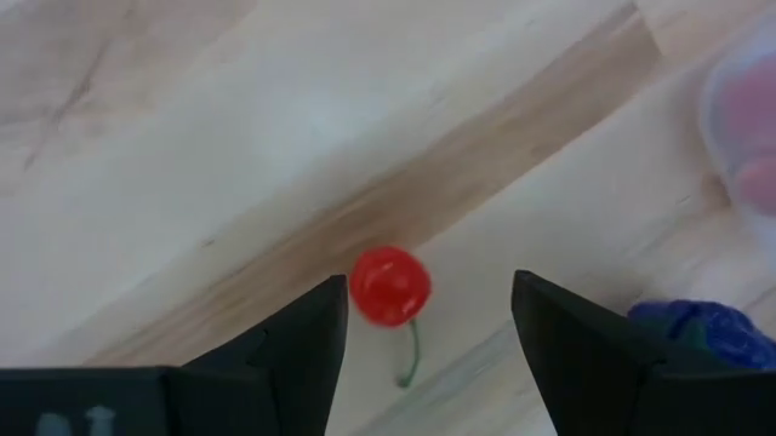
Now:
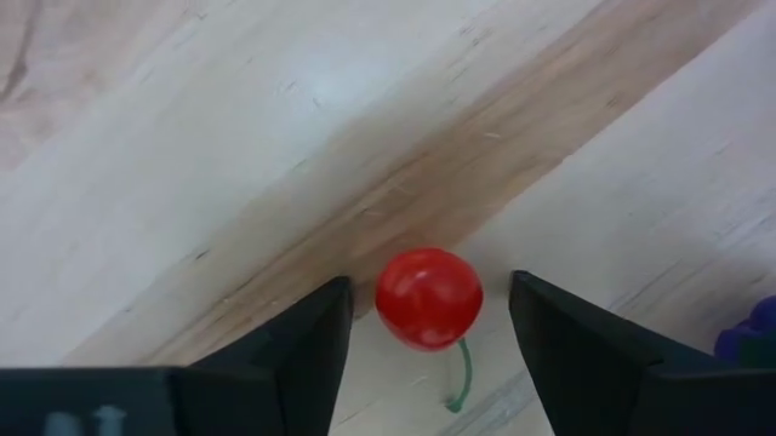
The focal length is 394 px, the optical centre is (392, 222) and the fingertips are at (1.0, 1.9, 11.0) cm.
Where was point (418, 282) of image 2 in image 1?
[382, 274]
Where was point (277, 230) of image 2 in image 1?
[274, 227]
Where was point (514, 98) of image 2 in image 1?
[467, 141]
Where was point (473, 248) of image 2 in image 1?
[429, 251]
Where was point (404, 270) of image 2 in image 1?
[371, 264]
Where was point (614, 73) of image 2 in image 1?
[538, 130]
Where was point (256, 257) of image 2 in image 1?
[255, 247]
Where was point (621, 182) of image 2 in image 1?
[543, 210]
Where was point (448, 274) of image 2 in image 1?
[405, 268]
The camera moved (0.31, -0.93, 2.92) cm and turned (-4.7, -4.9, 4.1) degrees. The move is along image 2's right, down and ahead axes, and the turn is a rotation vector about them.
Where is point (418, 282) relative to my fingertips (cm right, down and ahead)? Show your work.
Match in image 1: (382, 274)
Lens distortion: small
Corrected for the turn = (382, 274) rotated by (4.7, 4.9, -4.1) degrees = (418, 241)
Shift in y = 241 - 282 = -41 px
Pixels from centre = 241 - 222 = 19 px
Depth = (focal length · move down - pixels from centre · move ahead) / shift = (394 · (-0.93) - 19 · 2.92) / (-41) = (-366.42 - 55.48) / (-41) = -421.9 / (-41) = 10.3 cm
Right of the camera = (x - centre x) · depth / focal length = (418 - 392) · 10.3 / 394 = 0.7 cm
Down from the camera = (y - centre y) · depth / focal length = (282 - 222) · 10.3 / 394 = 1.6 cm
Offset = (right, down, depth) - fingertips = (0.7, 1.6, 10.3) - (1.0, 1.9, 11.0) = (-0.3, -0.3, -0.7) cm
Between the fingers? yes
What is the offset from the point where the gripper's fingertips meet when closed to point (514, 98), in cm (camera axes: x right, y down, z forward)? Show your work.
Match in image 1: (467, 141)
Lens distortion: small
Corrected for the turn = (467, 141) rotated by (4.7, 4.9, -4.1) degrees = (497, 98)
Shift in x = 497 - 514 = -17 px
Pixels from centre = 497 - 392 = 105 px
Depth = (focal length · move right - pixels from centre · move ahead) / shift = (394 · 0.31 - 105 · 2.92) / (-17) = (122.14 - 306.6) / (-17) = -184.46 / (-17) = 10.9 cm
Right of the camera = (x - centre x) · depth / focal length = (514 - 392) · 10.9 / 394 = 3.4 cm
Down from the camera = (y - centre y) · depth / focal length = (98 - 222) · 10.9 / 394 = -3.4 cm
Offset = (right, down, depth) - fingertips = (3.4, -3.4, 10.9) - (1.0, 1.9, 11.0) = (2.4, -5.3, -0.1) cm
Between the fingers? no
